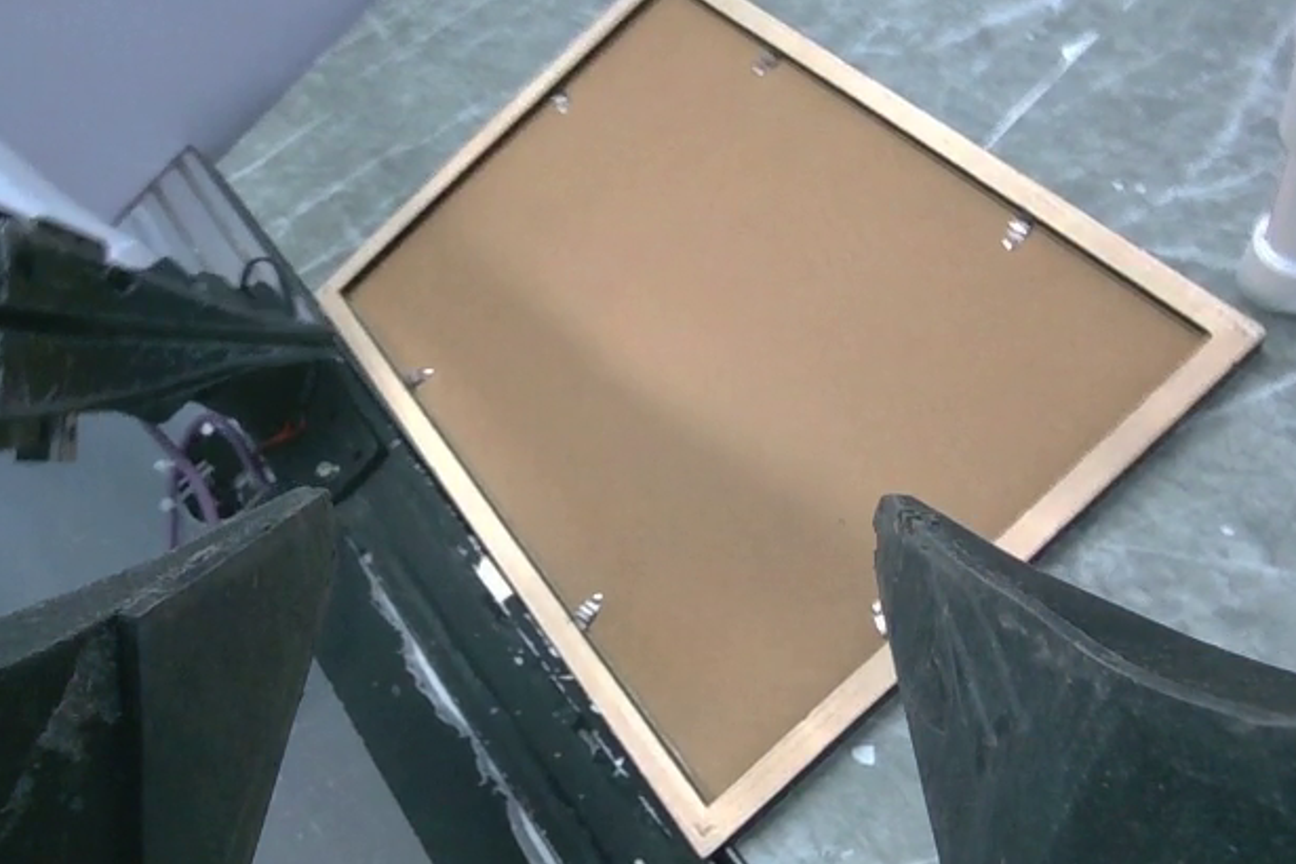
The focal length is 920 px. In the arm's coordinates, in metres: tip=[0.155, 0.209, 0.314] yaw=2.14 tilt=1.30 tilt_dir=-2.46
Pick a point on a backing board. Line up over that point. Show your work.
Backing board: at (728, 310)
Going straight down, the gripper lands at: (900, 688)
Offset right in the image: about -0.072 m
Offset up in the image: about 0.207 m
Image right, in the arm's axes = (cos(yaw), sin(yaw)) = (cos(2.14), sin(2.14)) = (-0.539, 0.842)
Image up, in the arm's axes = (-sin(yaw), cos(yaw)) = (-0.842, -0.539)
Move = offset right * image right + offset up * image up = -0.072 * (-0.539, 0.842) + 0.207 * (-0.842, -0.539) = (-0.135, -0.172) m
Target = tip + move = (0.155, 0.209) + (-0.135, -0.172) = (0.020, 0.037) m
Distance to move = sqrt((-0.135)^2 + (-0.172)^2) = 0.219 m
Lined up before moving (within 0.02 m)? 0.219 >= 0.02, so no
